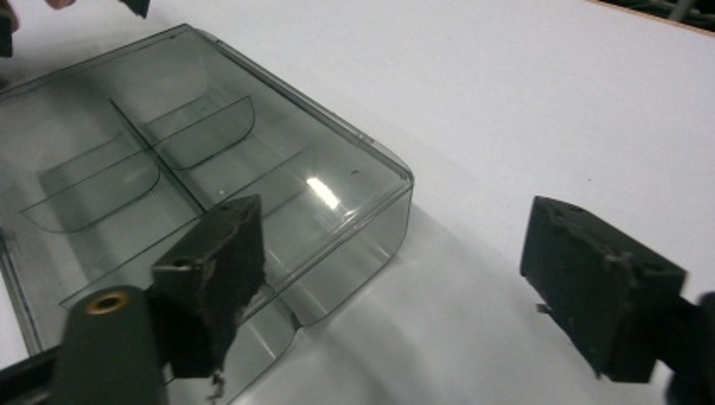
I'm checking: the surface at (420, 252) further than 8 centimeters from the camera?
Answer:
Yes
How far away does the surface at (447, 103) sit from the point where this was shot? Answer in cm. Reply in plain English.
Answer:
From the lens, the surface at (447, 103) is about 23.8 centimeters away.
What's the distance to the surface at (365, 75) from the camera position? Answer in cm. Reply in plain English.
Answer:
From the viewpoint of this photo, the surface at (365, 75) is 26.2 centimeters away.
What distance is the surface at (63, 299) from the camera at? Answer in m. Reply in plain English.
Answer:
Looking through the camera, the surface at (63, 299) is about 0.158 meters away.
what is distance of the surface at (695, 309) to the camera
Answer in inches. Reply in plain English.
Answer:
The range from the camera to the surface at (695, 309) is 2.5 inches.
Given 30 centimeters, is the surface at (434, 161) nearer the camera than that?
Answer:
Yes
